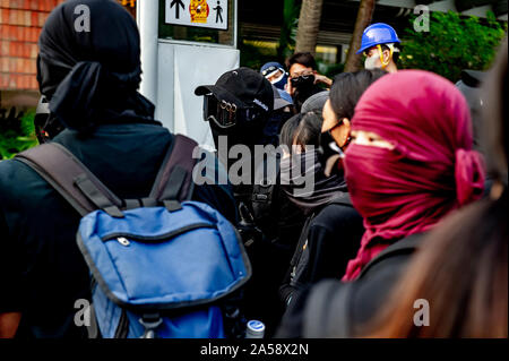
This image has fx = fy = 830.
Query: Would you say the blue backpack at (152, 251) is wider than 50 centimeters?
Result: No.
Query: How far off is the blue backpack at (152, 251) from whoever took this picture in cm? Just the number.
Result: 159
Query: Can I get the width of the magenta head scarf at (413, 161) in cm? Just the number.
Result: 26
